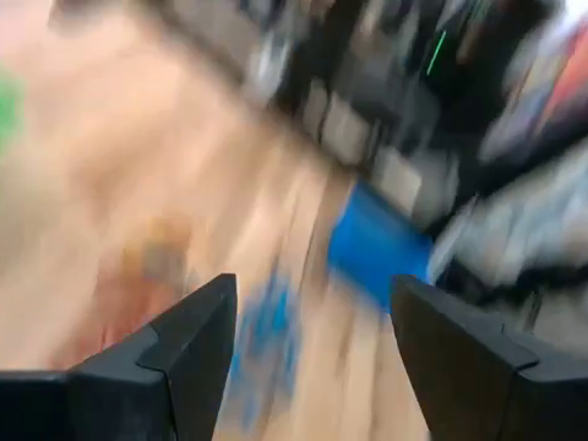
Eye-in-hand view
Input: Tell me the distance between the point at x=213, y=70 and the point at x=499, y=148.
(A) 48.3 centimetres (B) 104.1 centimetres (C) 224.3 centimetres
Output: A
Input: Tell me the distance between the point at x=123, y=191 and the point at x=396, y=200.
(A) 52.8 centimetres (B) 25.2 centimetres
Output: A
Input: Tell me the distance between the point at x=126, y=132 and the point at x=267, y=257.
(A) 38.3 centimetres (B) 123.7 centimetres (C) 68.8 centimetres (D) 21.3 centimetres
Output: D
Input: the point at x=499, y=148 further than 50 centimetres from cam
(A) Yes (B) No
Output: A
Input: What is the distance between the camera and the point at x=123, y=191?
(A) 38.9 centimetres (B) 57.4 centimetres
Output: A
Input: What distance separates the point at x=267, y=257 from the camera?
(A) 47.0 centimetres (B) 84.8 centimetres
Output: A
